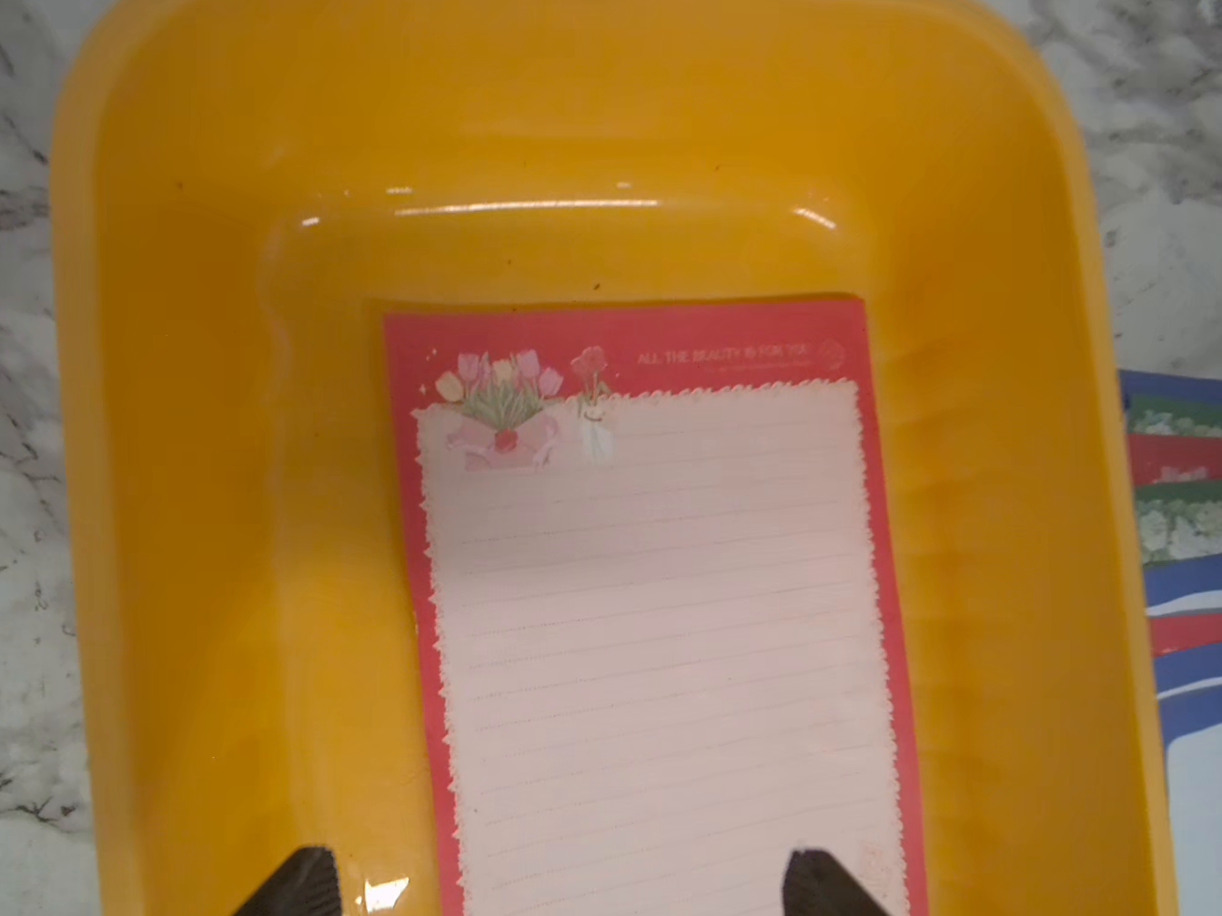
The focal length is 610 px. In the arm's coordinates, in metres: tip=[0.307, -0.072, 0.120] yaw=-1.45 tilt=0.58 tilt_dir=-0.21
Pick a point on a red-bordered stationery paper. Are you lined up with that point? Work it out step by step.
Red-bordered stationery paper: pixel (646, 484)
Where the gripper would land: (490, 727)
Error right in the picture ≈ 0.051 m
Error up in the picture ≈ 0.071 m
Picture right, in the arm's axes = (cos(yaw), sin(yaw)) = (cos(-1.45), sin(-1.45)) = (0.121, -0.993)
Picture up, in the arm's axes = (-sin(yaw), cos(yaw)) = (0.993, 0.121)
Move = error right × picture right + error up × picture up = 0.051 × (0.121, -0.993) + 0.071 × (0.993, 0.121) = (0.077, -0.042) m
Goal = tip + move = (0.307, -0.072) + (0.077, -0.042) = (0.384, -0.114) m
Distance to move = √(0.077² + (-0.042)²) = 0.088 m
Lined up (within 0.02 m)? 0.088 ≥ 0.02, so no
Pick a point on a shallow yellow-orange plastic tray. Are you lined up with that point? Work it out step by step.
Shallow yellow-orange plastic tray: pixel (330, 143)
Where the gripper would land: (490, 727)
Error right in the picture ≈ -0.046 m
Error up in the picture ≈ 0.153 m
Picture right, in the arm's axes = (cos(yaw), sin(yaw)) = (cos(-1.45), sin(-1.45)) = (0.121, -0.993)
Picture up, in the arm's axes = (-sin(yaw), cos(yaw)) = (0.993, 0.121)
Move = error right × picture right + error up × picture up = -0.046 × (0.121, -0.993) + 0.153 × (0.993, 0.121) = (0.146, 0.064) m
Goal = tip + move = (0.307, -0.072) + (0.146, 0.064) = (0.453, -0.008) m
Distance to move = √(0.146² + 0.064²) = 0.159 m
Lined up (within 0.02 m)? 0.159 ≥ 0.02, so no
